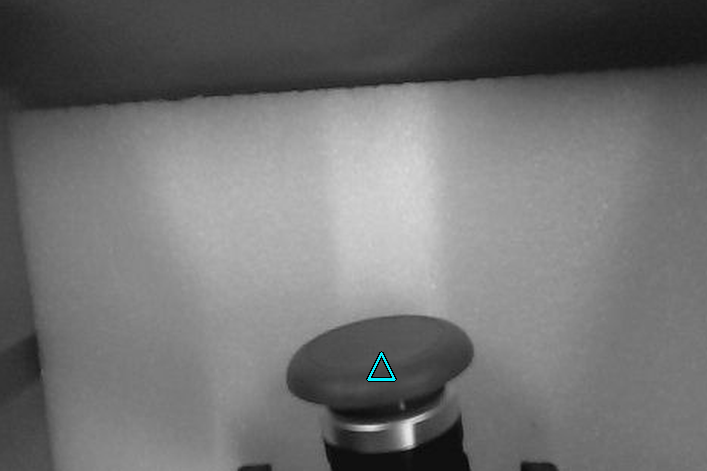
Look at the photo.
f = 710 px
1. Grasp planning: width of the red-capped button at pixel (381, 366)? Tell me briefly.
Measured across, the red-capped button at pixel (381, 366) comes to 1.5 inches.
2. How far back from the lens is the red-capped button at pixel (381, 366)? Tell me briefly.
The camera is separated from the red-capped button at pixel (381, 366) by 5.6 inches.
